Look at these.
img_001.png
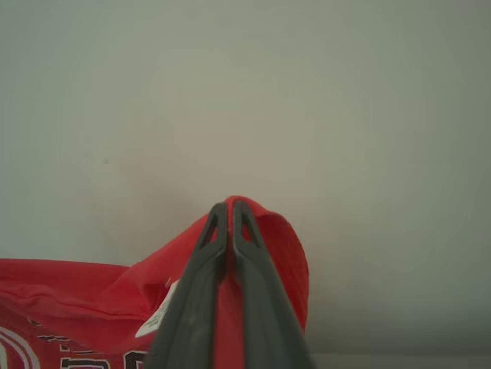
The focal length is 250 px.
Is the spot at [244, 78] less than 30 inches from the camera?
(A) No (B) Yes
(B) Yes
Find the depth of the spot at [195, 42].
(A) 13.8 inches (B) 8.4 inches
(A) 13.8 inches
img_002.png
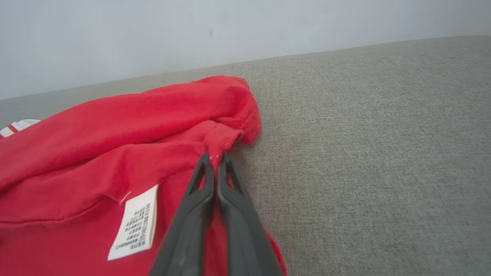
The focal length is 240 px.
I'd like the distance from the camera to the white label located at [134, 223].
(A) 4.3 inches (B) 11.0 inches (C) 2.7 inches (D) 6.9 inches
(A) 4.3 inches
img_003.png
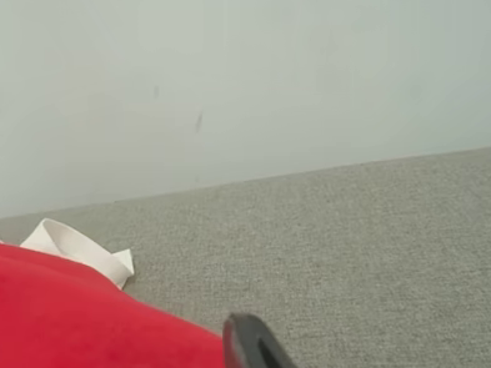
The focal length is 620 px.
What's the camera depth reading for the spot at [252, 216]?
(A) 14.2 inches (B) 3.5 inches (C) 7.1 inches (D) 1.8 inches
(A) 14.2 inches
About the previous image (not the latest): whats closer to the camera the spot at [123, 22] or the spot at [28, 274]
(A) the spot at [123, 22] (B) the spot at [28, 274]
(B) the spot at [28, 274]
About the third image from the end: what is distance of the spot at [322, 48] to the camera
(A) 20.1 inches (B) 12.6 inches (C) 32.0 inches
(B) 12.6 inches
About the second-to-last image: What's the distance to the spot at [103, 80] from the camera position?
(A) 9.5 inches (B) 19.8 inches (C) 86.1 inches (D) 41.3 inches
(B) 19.8 inches
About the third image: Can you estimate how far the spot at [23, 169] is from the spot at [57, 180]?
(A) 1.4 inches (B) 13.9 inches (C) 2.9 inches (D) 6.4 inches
(A) 1.4 inches
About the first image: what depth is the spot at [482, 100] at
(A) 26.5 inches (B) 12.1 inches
(B) 12.1 inches
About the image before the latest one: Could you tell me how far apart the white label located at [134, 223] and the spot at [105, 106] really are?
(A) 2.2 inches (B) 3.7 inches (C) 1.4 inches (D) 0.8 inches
(B) 3.7 inches
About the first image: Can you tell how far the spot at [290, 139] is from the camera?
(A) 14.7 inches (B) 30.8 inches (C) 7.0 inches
(A) 14.7 inches
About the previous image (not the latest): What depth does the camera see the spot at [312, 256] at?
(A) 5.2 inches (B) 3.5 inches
(A) 5.2 inches
